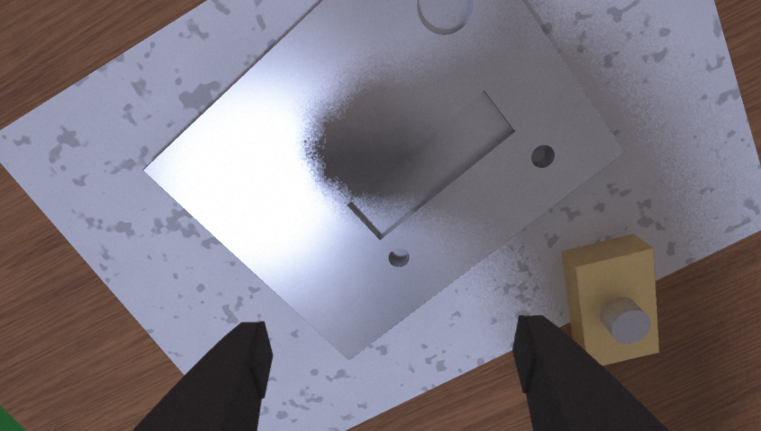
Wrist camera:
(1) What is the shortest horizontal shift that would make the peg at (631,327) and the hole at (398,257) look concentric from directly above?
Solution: 11.6 cm
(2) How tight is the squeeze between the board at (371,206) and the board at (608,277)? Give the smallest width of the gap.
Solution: 3.0 cm
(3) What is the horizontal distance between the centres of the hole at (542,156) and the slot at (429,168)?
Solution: 5.3 cm
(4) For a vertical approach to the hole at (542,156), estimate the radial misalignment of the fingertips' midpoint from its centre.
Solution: 8.2 cm
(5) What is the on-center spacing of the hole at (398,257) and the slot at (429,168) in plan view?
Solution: 4.7 cm
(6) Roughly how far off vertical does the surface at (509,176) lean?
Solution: 90°
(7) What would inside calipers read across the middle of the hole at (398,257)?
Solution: 1.0 cm
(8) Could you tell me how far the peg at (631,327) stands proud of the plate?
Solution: 1.3 cm
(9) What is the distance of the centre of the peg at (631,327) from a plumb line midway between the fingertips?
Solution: 13.6 cm
